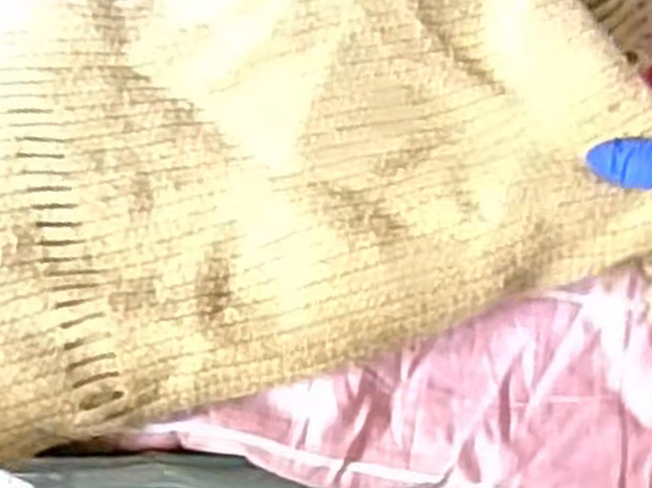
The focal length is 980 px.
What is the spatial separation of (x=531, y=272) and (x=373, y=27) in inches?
6.10

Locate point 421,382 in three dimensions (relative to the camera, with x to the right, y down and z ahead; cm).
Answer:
(4.9, 7.3, 52.7)

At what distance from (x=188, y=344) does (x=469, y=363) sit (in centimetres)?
16.0

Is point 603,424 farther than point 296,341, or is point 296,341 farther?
point 603,424

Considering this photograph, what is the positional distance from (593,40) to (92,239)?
0.895ft

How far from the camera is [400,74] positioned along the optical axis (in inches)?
20.72

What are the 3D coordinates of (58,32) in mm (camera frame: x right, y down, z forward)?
(-141, -112, 509)

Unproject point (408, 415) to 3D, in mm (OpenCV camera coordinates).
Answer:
(42, 89, 518)

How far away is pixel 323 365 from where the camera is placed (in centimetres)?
48.1

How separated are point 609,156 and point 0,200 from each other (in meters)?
0.30

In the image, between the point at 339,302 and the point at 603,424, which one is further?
the point at 603,424

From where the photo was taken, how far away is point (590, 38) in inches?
20.24

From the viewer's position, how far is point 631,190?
18.85 inches

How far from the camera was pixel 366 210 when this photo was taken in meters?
0.49

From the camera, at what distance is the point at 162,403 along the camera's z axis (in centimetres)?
47.7

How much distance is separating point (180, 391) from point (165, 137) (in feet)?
0.43

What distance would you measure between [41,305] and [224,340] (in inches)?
3.51

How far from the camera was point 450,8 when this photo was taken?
0.55 meters

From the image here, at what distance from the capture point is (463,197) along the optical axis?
0.49 metres

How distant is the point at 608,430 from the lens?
1.735 feet
